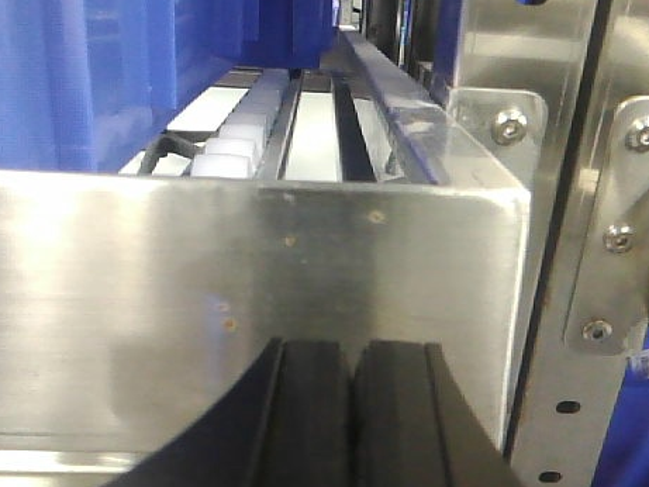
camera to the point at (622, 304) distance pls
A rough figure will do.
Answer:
0.32 meters
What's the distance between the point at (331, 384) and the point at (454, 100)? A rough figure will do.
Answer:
0.18 meters
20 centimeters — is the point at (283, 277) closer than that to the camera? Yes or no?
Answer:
yes
